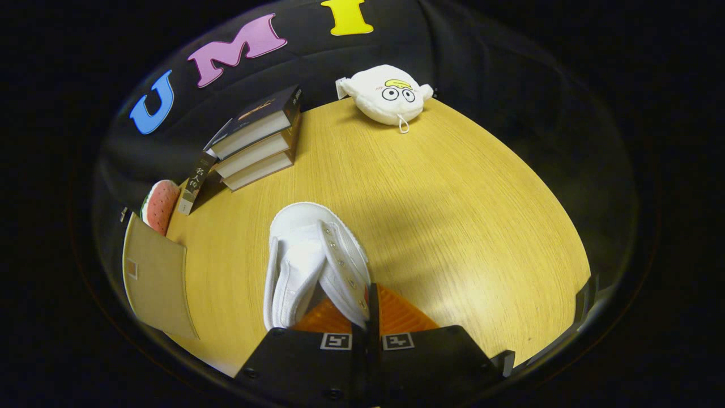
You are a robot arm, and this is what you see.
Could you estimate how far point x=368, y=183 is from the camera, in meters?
around 0.249 m

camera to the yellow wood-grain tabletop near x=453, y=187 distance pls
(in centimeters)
around 21.6 cm

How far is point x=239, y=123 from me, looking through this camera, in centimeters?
around 24.9 cm

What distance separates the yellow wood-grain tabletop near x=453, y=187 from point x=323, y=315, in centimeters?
around 21.1 cm

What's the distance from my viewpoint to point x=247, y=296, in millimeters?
around 187 mm

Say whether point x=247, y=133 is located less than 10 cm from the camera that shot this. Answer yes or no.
no

